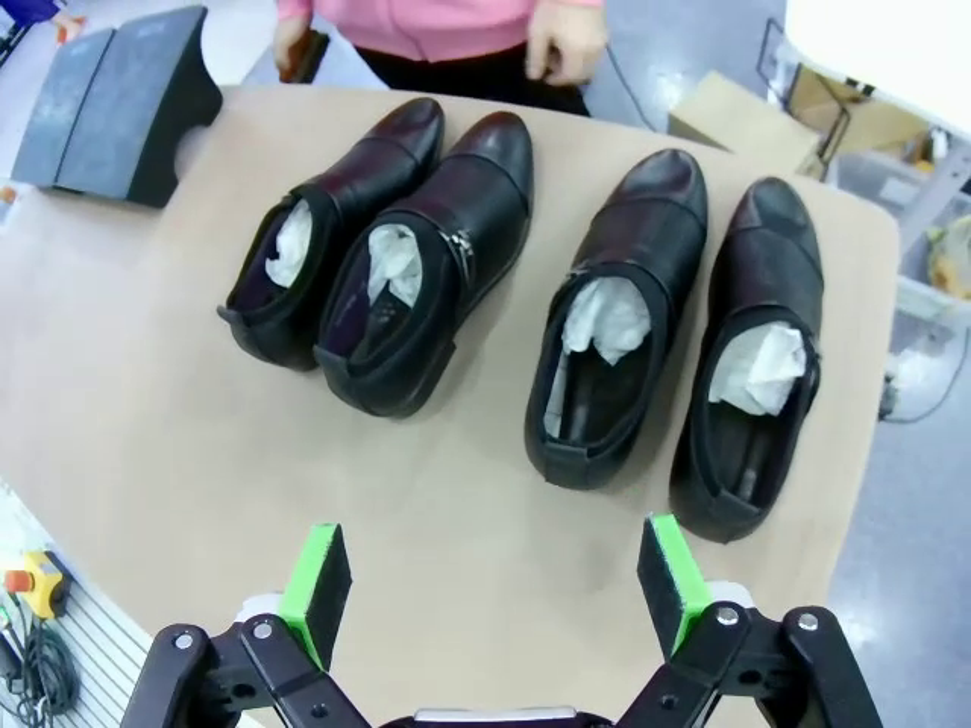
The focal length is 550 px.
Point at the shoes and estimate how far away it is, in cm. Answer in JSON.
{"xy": [433, 258], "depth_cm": 34.4}
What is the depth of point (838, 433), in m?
0.333
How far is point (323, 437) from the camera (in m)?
0.420
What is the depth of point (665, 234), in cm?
34.1
